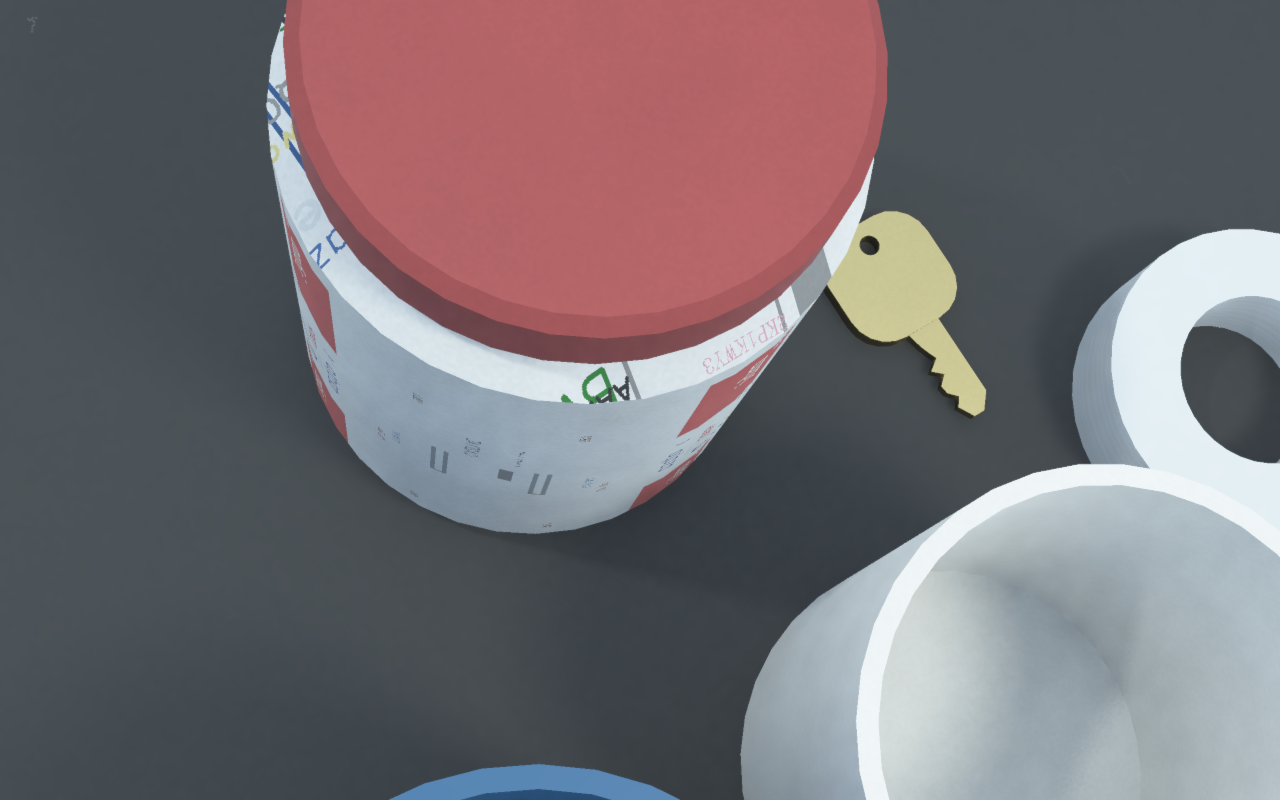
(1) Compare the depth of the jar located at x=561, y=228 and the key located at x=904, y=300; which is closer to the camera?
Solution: The jar
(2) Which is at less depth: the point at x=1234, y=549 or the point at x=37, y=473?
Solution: The point at x=1234, y=549
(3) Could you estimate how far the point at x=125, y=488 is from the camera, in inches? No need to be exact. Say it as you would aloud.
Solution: Twelve inches
